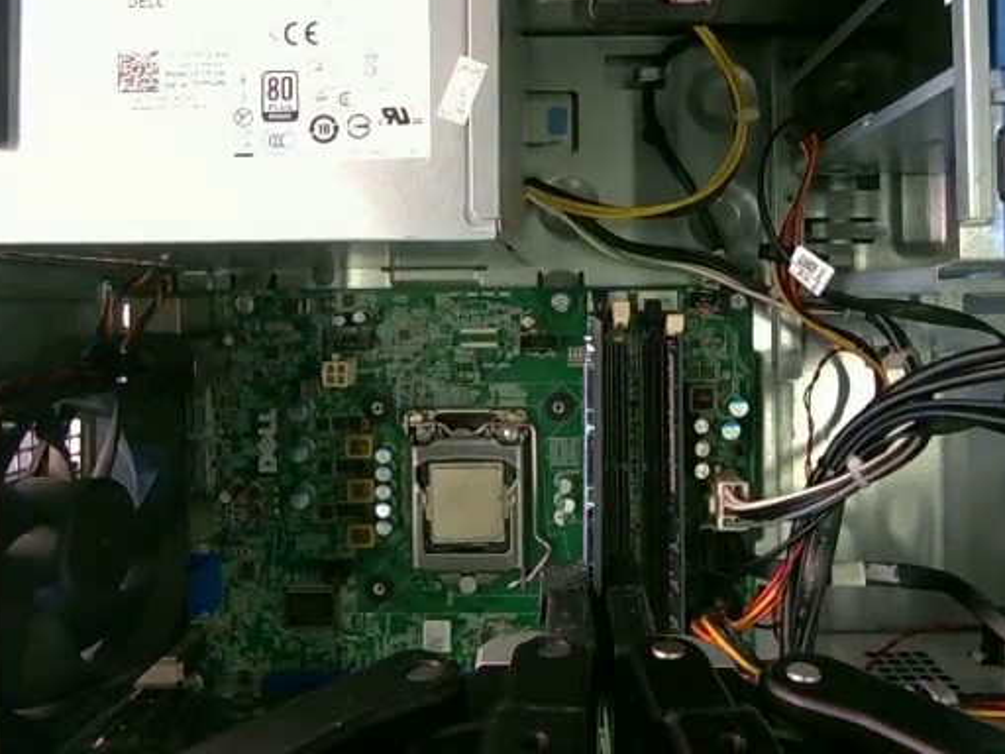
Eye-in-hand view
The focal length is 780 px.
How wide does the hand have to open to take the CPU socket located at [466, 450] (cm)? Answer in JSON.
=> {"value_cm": 4.4}
